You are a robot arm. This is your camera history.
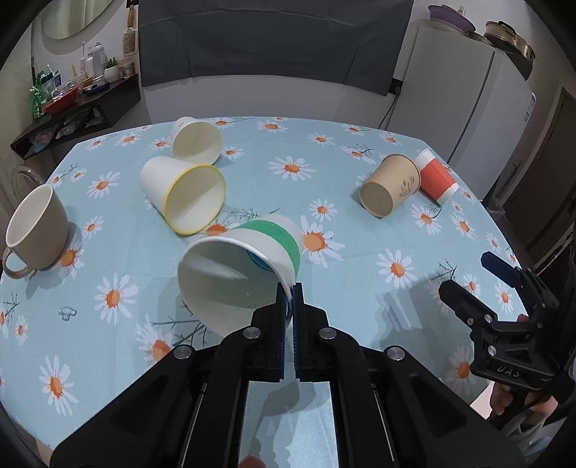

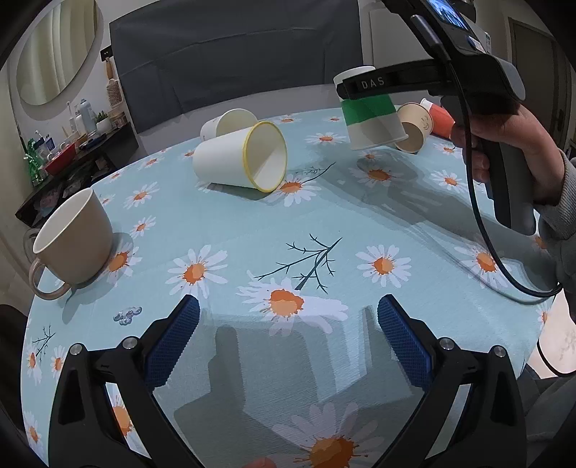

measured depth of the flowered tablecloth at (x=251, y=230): 7.5 inches
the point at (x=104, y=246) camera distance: 6.8 inches
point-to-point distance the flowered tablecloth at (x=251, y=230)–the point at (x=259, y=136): 3.9 inches
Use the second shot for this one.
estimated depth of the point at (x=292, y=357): 4.3 inches
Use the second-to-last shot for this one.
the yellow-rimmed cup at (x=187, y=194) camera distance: 8.2 inches
